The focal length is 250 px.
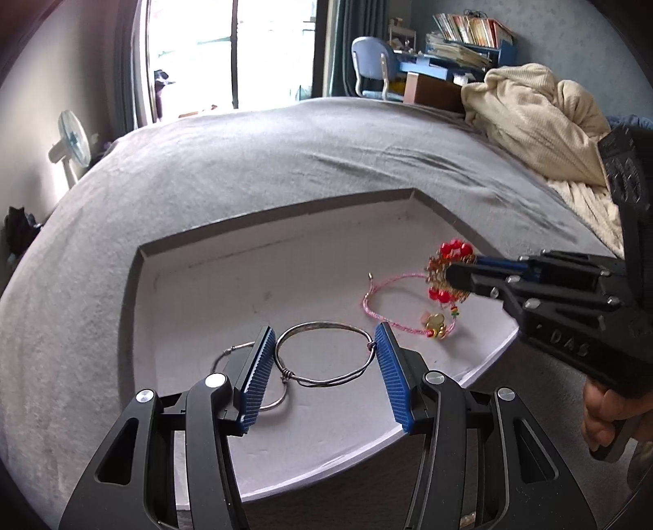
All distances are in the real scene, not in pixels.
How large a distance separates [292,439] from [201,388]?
0.074 metres

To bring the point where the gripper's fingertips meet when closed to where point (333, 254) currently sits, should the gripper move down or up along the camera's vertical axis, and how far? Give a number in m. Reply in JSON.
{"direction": "up", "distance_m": 0.048}

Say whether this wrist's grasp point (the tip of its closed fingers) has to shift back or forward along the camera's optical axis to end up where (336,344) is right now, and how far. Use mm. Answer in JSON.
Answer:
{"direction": "forward", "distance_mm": 31}

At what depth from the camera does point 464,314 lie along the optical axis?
7.35 inches

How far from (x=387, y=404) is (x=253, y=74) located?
2.711 meters

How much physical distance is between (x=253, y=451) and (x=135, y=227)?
27.7cm

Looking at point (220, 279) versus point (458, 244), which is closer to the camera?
point (458, 244)

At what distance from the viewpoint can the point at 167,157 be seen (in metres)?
0.401

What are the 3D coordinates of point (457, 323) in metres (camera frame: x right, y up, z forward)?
(0.105, -0.044, 0.180)

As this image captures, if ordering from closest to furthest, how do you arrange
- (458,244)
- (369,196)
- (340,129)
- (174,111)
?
(458,244) < (369,196) < (340,129) < (174,111)

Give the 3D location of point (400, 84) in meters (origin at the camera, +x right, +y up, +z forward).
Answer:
(0.466, 1.179, 1.230)

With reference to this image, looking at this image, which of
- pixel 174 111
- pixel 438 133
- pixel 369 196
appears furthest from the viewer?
pixel 174 111

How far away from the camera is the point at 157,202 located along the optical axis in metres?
0.276

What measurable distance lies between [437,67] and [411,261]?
152.1 centimetres

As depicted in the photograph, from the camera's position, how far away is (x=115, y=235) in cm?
22.4

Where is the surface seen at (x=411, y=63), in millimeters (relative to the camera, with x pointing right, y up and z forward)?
(580, 1410, 1217)

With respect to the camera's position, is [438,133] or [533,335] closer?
[533,335]

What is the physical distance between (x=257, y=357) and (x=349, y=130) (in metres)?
0.597

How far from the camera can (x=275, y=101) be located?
2089mm

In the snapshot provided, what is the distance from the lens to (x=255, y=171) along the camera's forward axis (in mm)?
348

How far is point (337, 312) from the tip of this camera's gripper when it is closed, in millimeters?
52

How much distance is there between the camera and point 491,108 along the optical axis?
0.723 m

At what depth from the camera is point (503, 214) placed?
326mm

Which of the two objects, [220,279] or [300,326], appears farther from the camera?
[220,279]

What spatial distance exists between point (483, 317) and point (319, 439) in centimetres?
16.5

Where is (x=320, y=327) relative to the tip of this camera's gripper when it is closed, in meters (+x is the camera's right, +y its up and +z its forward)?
(-0.004, -0.006, 0.040)

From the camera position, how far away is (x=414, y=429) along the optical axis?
0.061 metres
